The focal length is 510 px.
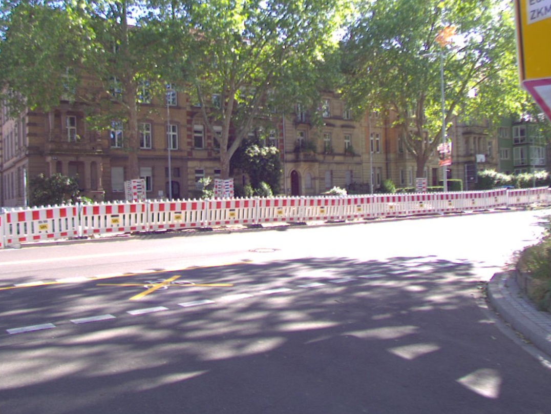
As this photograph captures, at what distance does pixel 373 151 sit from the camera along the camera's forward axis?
59713 mm

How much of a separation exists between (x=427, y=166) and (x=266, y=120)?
2451cm

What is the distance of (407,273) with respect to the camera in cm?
912

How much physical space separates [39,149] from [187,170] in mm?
12859

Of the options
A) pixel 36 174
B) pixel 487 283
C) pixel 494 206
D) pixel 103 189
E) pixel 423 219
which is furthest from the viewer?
pixel 103 189

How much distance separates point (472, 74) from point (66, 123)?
33.4m

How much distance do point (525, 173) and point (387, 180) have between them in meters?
29.0

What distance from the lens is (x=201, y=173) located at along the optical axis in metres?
51.1

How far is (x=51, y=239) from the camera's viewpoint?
1429 centimetres

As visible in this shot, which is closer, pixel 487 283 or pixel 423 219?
pixel 487 283

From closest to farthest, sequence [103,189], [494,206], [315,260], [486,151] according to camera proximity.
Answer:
[315,260]
[494,206]
[103,189]
[486,151]

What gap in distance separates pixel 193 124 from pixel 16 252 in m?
32.3

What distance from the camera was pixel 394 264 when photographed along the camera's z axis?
1048 cm

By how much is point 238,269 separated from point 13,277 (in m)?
4.22

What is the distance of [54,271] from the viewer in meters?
9.61

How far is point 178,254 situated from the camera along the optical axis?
488 inches

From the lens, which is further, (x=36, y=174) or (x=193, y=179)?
(x=193, y=179)

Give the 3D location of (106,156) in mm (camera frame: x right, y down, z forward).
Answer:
(-13029, -3753, 38181)

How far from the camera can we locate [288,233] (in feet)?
61.8

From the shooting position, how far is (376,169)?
197ft

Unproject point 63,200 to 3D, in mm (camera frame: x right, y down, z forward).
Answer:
(-14902, -435, 34598)

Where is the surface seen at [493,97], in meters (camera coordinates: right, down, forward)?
(18.33, -9.07, 45.44)
